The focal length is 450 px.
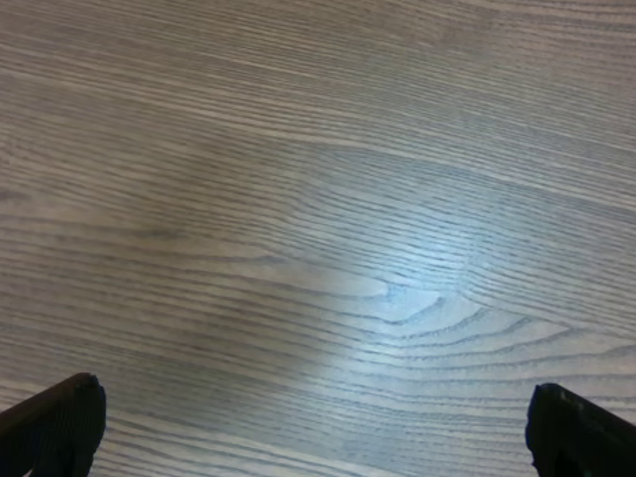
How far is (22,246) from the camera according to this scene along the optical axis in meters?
0.30

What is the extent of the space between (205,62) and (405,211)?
0.570ft

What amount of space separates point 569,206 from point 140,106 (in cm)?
30.8

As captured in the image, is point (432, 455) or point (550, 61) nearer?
point (432, 455)

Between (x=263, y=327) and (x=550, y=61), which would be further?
(x=550, y=61)

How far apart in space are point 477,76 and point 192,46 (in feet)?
0.66

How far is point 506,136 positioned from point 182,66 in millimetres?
233

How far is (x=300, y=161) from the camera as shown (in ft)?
1.01

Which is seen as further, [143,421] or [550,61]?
[550,61]

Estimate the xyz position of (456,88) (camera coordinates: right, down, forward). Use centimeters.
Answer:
(9.9, -10.6, 31.7)

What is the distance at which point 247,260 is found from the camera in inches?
11.92

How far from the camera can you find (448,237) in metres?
0.31

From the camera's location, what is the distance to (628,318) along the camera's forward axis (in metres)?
0.31

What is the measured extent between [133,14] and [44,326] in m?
0.22

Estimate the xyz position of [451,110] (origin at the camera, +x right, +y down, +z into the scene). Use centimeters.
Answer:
(9.4, -9.0, 31.5)

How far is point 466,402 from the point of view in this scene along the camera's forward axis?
0.30 meters

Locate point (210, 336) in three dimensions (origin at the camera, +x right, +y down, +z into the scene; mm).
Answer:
(-72, 65, 298)

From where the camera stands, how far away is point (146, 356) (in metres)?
0.30

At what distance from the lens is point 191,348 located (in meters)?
0.30

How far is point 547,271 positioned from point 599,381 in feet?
0.28

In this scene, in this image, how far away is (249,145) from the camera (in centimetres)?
30.8
